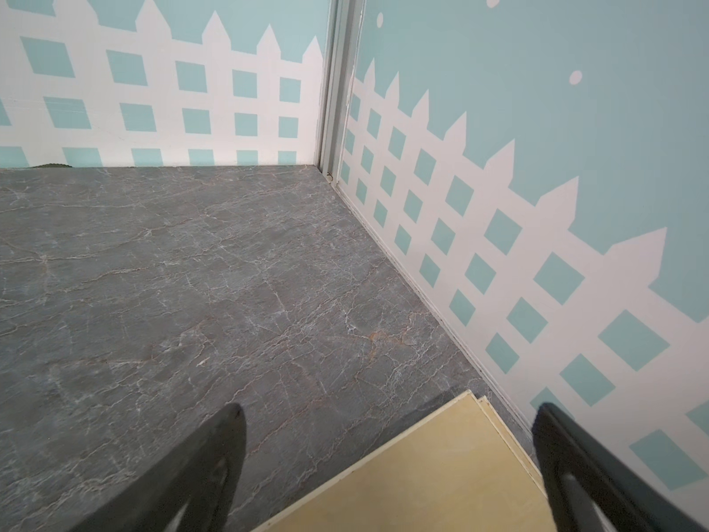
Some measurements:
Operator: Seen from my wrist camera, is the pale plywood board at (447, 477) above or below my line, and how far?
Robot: 0.125 meters down
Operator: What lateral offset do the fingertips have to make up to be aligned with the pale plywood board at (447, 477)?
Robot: 0.037 meters to the right
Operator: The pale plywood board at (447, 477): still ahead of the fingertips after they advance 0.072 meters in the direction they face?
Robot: nope
